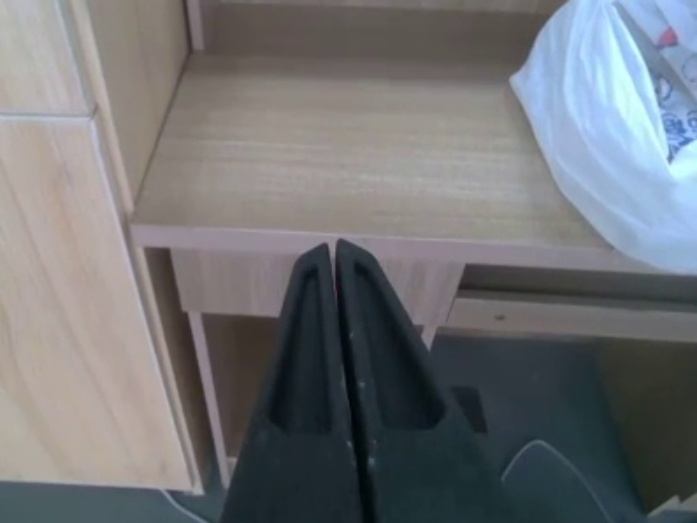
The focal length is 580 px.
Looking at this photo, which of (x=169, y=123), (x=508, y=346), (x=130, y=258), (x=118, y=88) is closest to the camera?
(x=118, y=88)

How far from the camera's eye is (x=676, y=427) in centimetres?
103.0

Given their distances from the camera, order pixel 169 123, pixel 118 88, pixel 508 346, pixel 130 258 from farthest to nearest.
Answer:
pixel 508 346 > pixel 169 123 > pixel 130 258 > pixel 118 88

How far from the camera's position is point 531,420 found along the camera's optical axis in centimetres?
119.8

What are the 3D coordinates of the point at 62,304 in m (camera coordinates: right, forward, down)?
(-0.307, 0.580, 0.046)

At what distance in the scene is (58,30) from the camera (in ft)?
1.244

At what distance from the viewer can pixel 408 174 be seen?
606 millimetres

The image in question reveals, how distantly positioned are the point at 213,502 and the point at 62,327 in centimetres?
54.1

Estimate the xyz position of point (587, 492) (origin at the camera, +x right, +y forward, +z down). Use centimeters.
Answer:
(44.8, 111.7, 43.8)

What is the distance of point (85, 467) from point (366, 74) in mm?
734

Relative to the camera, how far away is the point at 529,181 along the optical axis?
617 mm

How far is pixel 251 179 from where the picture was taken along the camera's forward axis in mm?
574

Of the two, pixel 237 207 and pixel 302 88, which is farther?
pixel 302 88

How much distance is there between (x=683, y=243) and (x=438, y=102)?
30.8 centimetres

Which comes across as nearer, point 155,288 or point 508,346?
point 155,288

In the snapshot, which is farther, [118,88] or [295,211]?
[295,211]

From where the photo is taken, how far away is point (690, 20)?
0.697 meters

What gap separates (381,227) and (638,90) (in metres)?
0.248

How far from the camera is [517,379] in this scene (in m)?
1.255

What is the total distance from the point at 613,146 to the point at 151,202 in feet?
1.366

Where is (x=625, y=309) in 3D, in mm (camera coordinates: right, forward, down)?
(297, 652, 53)

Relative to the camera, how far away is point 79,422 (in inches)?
29.90

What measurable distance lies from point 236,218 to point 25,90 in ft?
0.677
